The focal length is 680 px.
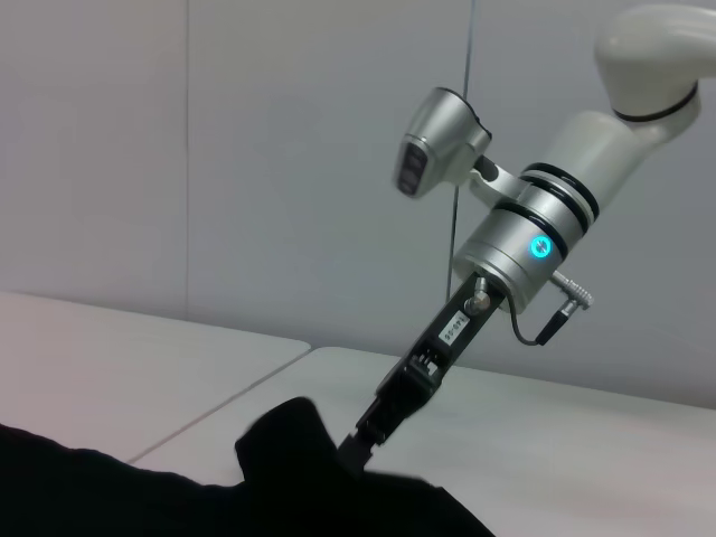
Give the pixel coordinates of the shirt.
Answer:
(281,463)

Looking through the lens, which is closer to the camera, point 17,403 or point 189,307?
point 17,403

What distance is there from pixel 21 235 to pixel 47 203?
71 millimetres

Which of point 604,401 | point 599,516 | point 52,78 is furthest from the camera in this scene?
point 52,78

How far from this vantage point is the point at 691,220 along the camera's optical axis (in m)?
0.744

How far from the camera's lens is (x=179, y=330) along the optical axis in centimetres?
91.7

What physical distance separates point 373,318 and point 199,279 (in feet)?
0.849

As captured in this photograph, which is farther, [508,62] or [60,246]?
[60,246]

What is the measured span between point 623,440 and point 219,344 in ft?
1.591

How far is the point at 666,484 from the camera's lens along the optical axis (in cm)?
56.3

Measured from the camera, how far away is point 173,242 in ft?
3.182

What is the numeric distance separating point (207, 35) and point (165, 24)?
0.064m

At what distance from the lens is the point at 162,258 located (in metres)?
0.980

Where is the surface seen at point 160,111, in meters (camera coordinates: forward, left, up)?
(0.938, 0.260, 0.220)

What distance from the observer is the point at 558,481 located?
559 millimetres

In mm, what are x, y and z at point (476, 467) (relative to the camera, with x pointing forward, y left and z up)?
(577, -106, -164)

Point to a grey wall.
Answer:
(225,168)

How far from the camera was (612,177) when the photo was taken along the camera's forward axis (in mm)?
477

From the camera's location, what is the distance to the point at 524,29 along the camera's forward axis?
77.4 centimetres
